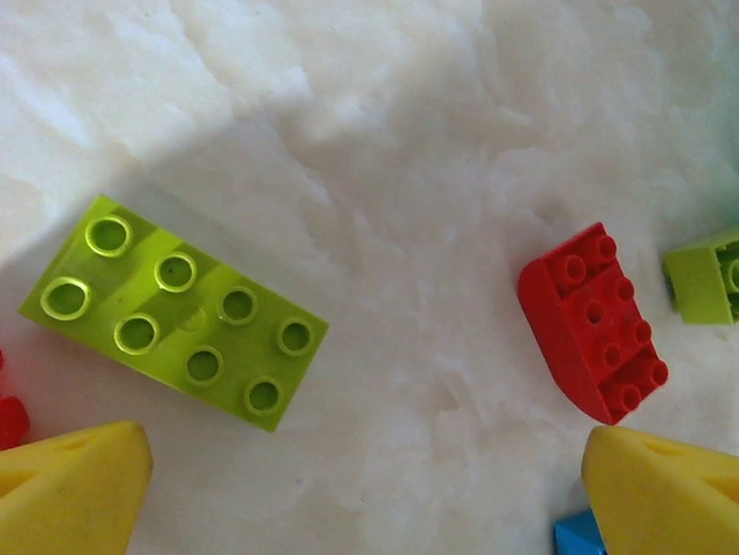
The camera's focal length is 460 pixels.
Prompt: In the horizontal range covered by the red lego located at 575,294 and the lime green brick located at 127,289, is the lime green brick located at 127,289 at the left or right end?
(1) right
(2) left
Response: (2)

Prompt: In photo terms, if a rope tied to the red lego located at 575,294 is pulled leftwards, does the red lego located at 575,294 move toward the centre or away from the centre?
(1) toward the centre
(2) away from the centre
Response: (1)

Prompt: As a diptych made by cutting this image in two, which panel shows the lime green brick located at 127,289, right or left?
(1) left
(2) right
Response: (1)

